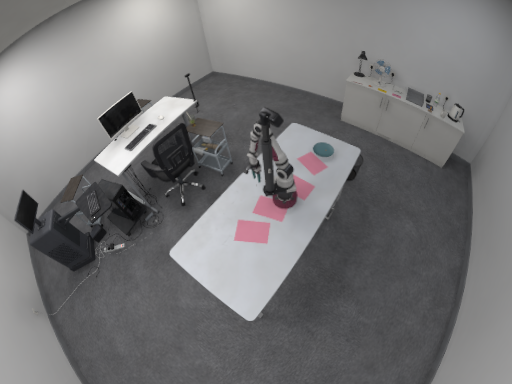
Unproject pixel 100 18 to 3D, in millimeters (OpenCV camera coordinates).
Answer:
(-2455, -2740, 2022)

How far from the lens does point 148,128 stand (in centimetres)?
221.8

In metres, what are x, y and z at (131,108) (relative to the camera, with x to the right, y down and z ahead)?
(-1.472, -0.987, 2.159)

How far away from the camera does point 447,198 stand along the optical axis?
2113 millimetres

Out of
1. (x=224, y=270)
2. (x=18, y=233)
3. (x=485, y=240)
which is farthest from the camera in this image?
(x=18, y=233)

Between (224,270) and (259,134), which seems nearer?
(259,134)

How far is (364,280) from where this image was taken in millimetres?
1761

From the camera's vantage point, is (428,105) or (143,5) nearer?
(428,105)

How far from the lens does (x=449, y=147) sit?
210.9cm

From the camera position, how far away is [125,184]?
2816 mm

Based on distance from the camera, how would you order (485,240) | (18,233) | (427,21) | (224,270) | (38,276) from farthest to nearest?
1. (18,233)
2. (38,276)
3. (427,21)
4. (485,240)
5. (224,270)

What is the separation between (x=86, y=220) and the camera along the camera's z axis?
2502 millimetres

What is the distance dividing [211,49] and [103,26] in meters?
2.47

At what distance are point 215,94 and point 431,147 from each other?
12.853 feet

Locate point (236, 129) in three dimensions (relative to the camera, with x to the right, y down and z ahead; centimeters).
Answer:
(-29.7, -95.3, 322.6)

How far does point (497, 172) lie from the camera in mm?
1434

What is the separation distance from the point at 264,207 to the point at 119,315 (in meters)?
1.94

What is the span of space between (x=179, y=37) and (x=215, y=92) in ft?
4.73

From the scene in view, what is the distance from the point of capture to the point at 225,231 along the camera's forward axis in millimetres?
1389

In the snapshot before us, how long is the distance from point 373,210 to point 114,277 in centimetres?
302.4

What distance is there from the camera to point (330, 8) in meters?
2.18

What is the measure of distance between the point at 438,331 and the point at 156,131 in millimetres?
3652

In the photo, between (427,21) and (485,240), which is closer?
(485,240)
